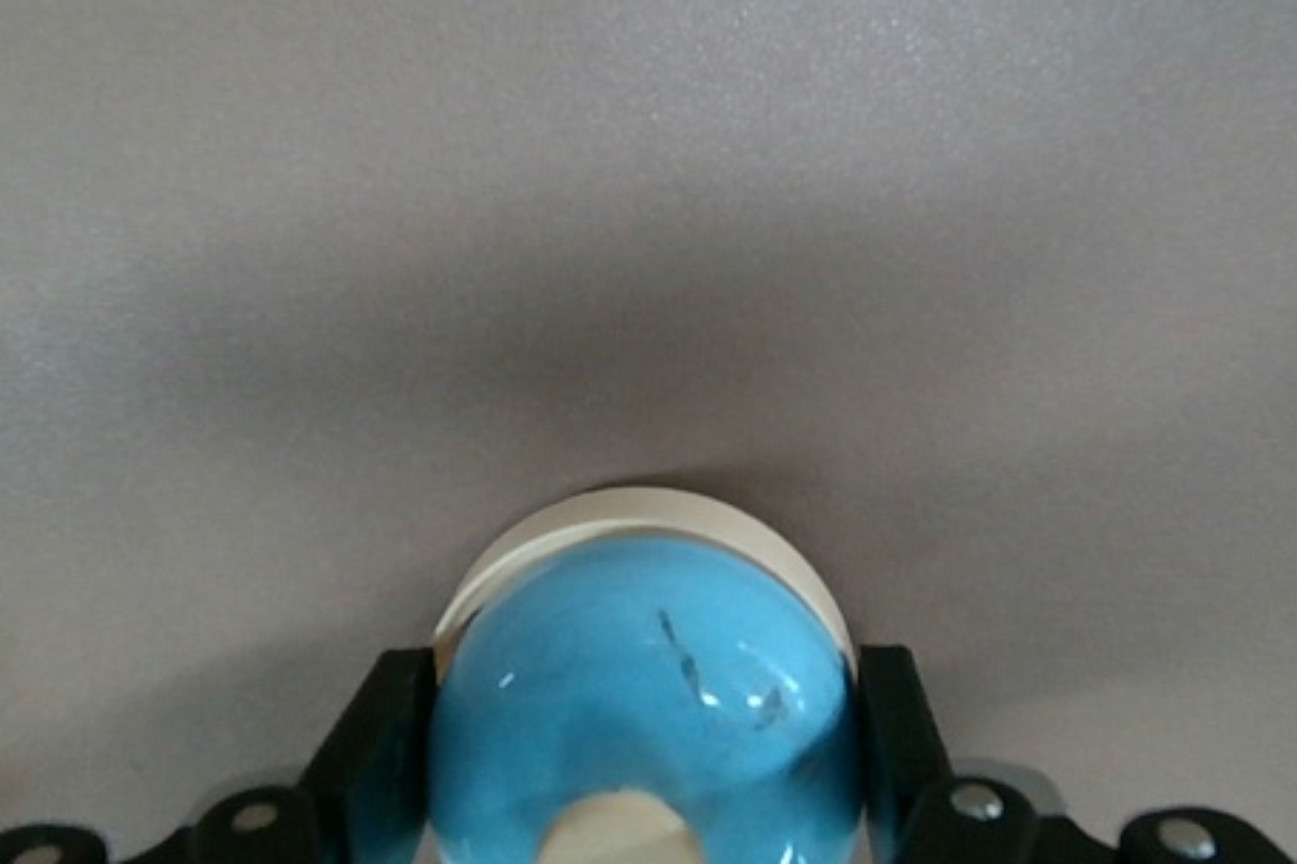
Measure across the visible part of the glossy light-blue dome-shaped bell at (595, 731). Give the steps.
True size ≈ 5.3 cm
Endpoints: (431, 731), (853, 731)
Size in the image = 853 − 431 = 422 px
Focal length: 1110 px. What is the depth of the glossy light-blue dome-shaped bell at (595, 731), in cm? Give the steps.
Distance = focal length × true size ÷ size in the image = 1110 × 5.3 ÷ 422 = 13.9 cm
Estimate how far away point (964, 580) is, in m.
0.167
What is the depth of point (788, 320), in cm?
16.2
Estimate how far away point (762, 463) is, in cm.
16.5
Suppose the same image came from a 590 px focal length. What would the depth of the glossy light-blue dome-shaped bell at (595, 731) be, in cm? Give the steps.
Distance = focal length × true size ÷ size in the image = 590 × 5.3 ÷ 422 = 7.4 cm
